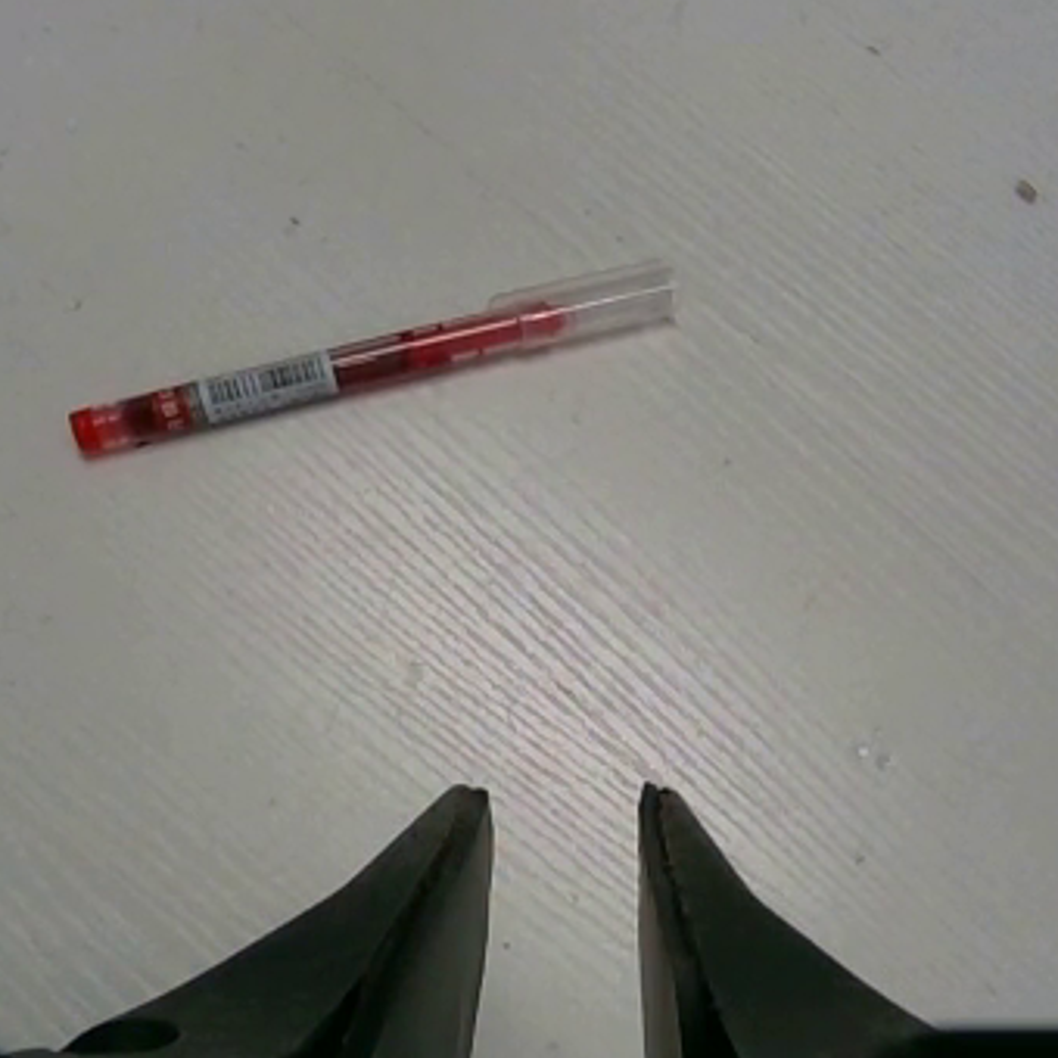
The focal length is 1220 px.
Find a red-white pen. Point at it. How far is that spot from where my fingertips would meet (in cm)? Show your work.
Where the fingertips would meet: pixel (562, 820), depth ≈ 14.9 cm
Red-white pen: pixel (595, 306), depth ≈ 29.4 cm
Forward = object depth - fingertip depth = 29.4 - 14.9 = 14.5 cm
Right of the fingertips ≈ 0.2 cm
Down from the fingertips ≈ -10.8 cm
Straight-line distance = √(forward² + right² + down²) = √(14.5² + 0.2² + (-10.8)²) = 18.1 cm
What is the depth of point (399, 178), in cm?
29.5
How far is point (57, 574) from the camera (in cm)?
26.5
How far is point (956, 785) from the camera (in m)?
0.281
